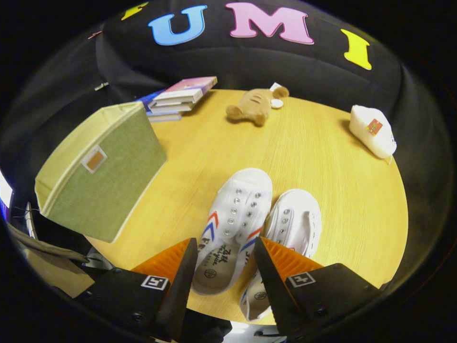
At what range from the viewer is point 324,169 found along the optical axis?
29.3cm

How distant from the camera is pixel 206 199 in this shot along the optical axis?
10.72 inches

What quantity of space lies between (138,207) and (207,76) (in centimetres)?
72.4

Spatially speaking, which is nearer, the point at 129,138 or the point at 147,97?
the point at 129,138

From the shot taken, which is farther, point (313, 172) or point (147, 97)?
point (147, 97)

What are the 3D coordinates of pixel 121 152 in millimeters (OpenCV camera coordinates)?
(-181, -39, 220)

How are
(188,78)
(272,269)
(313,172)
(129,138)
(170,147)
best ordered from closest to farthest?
(272,269) < (129,138) < (313,172) < (170,147) < (188,78)

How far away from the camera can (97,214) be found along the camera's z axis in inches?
7.26

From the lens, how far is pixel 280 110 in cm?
46.9

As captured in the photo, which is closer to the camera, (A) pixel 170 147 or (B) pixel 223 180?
(B) pixel 223 180

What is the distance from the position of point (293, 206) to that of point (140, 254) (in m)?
0.271

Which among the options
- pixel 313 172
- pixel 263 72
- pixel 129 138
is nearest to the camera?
pixel 129 138

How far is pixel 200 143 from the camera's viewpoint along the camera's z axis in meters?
0.384

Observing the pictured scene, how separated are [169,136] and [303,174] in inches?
14.57

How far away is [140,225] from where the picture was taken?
250 mm

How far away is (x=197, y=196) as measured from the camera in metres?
0.280

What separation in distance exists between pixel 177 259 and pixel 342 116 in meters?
0.675

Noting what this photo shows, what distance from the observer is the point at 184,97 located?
0.405 m

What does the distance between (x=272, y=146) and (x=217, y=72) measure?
0.558 metres

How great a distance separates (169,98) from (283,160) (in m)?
0.389

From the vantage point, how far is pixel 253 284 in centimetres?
13.9

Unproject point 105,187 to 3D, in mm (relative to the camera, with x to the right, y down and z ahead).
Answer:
(-203, 29, 200)

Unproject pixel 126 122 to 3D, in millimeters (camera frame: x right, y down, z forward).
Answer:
(-168, -96, 207)
